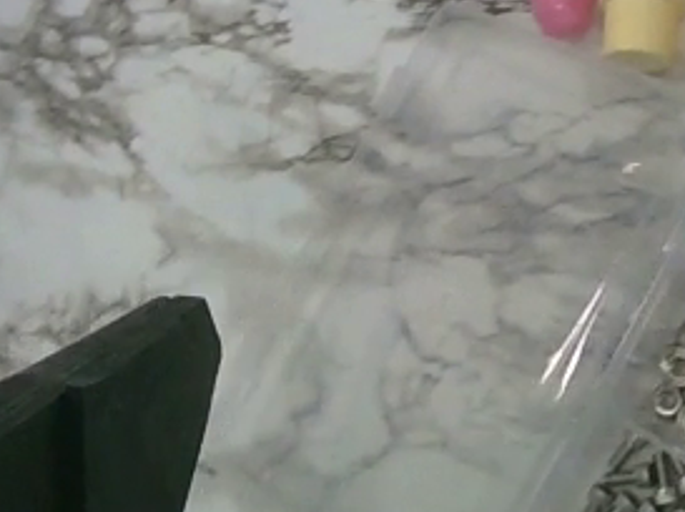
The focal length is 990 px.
Seen from the camera, point [227, 6] lies at a depth of 18.0 inches.
Relative to the camera, point [555, 337] sits at a depth of 13.5 inches.
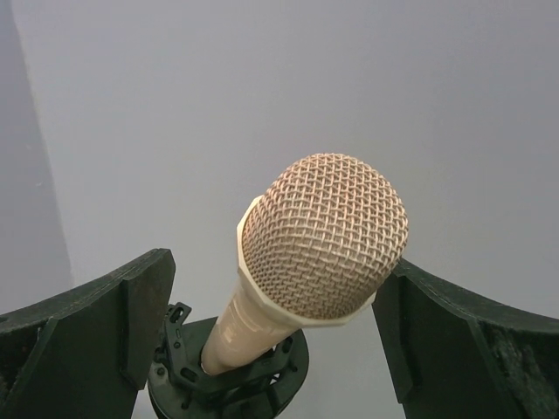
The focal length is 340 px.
Seen from the camera, point [127, 394] lies at a depth of 4.1 inches.
Relative to the camera, point [86, 91] sits at a depth of 13.2 inches.
